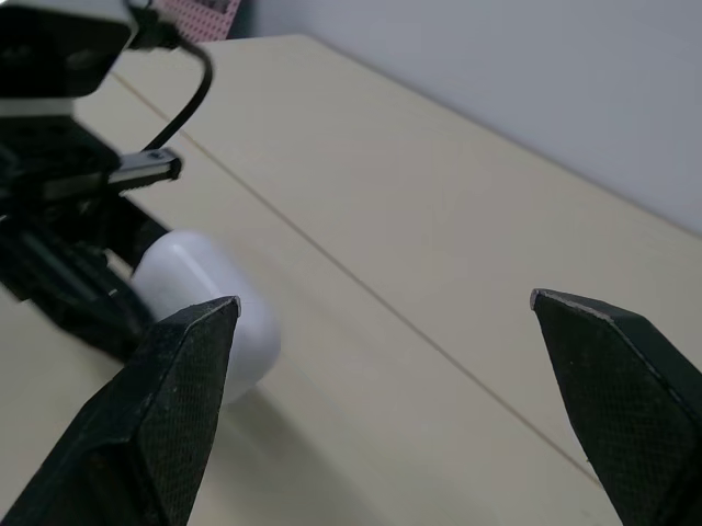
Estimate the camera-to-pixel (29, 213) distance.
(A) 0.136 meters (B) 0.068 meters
A
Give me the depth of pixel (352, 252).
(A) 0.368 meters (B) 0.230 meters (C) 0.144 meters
A
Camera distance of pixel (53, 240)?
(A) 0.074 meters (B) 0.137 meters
B
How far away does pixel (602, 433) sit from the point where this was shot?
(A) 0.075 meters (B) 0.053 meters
A
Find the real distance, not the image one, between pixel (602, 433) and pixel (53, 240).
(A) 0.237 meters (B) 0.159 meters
B
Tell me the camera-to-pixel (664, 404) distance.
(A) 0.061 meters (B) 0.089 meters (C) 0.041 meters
A
